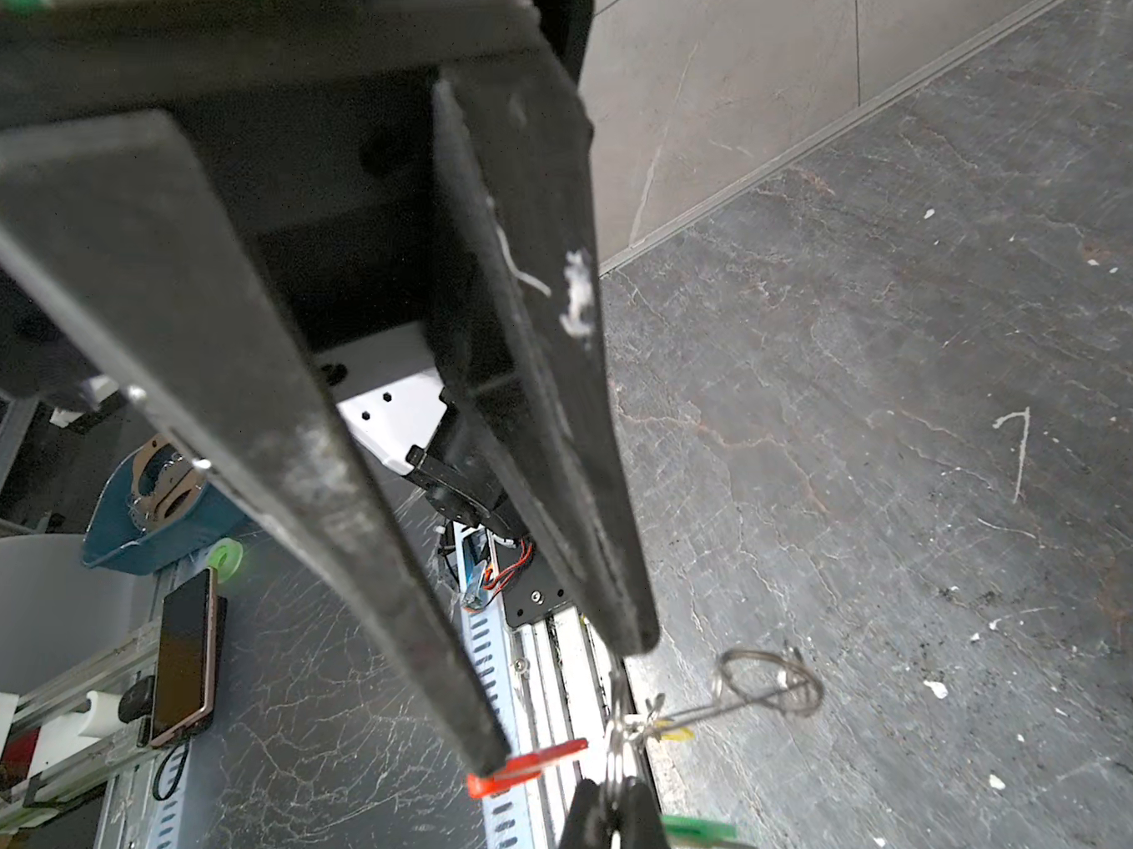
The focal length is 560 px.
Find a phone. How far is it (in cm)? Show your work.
Pixel: (194, 605)
Endpoints: (179, 740), (196, 575)
Span in the image = √((196 - 179)² + (740 - 575)²) = 166 px
Real span ≈ 16.7 cm
Depth = focal length · real span / span in the image = 560 · 16.7 / 166 = 56.3 cm
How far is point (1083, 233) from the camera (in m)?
0.43
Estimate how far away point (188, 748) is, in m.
0.57
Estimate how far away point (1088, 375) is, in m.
0.39
